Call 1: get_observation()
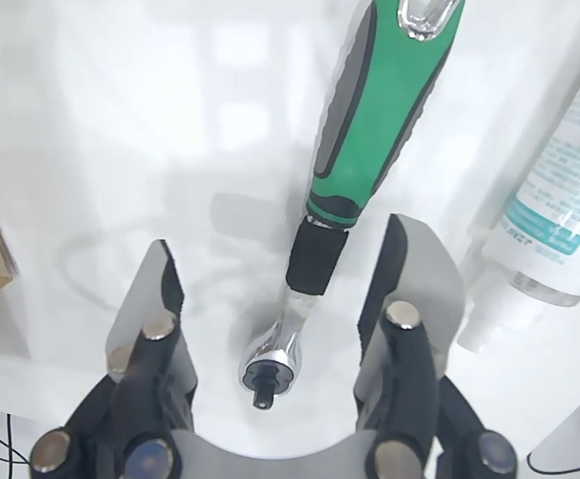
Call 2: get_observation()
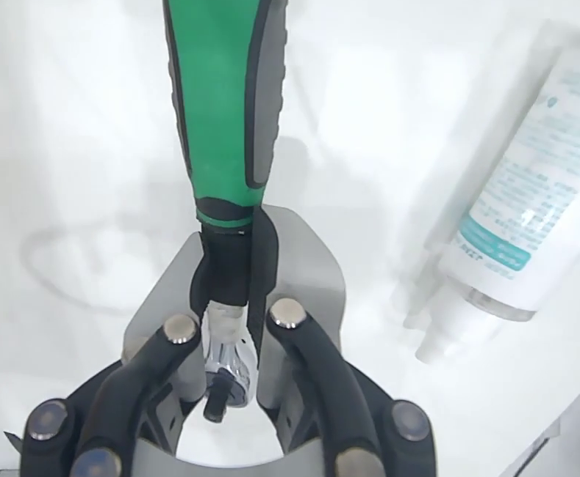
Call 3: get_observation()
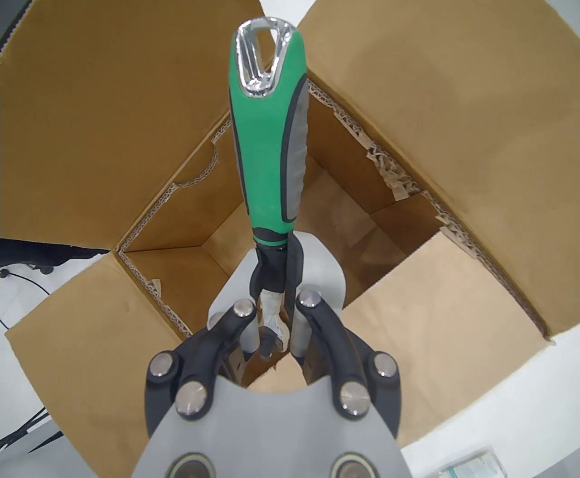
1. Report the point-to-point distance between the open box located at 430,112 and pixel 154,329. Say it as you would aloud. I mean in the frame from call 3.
twenty-eight centimetres
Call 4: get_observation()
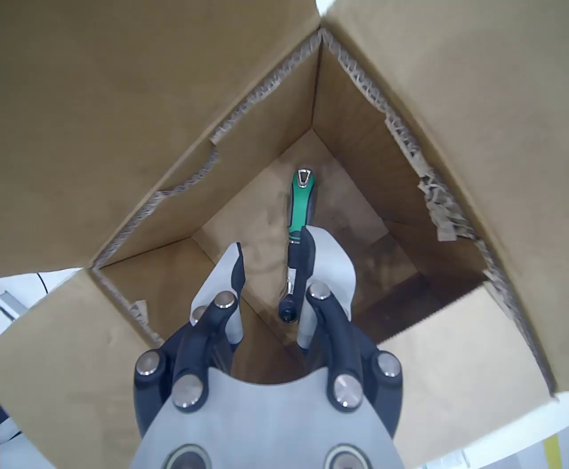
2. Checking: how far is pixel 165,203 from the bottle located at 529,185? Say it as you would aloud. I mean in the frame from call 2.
fourteen centimetres
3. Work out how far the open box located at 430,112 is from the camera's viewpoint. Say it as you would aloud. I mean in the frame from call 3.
fourteen centimetres
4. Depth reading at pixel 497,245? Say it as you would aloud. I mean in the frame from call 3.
fifteen centimetres
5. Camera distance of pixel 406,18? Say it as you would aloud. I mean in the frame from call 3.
thirteen centimetres
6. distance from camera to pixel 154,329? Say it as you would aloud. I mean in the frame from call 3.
nineteen centimetres
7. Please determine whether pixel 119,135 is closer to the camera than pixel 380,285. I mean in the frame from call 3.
yep
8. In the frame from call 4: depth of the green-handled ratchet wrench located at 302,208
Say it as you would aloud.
twenty-six centimetres
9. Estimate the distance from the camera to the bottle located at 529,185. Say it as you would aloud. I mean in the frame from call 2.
twelve centimetres
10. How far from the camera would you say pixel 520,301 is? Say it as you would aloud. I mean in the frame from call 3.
fifteen centimetres
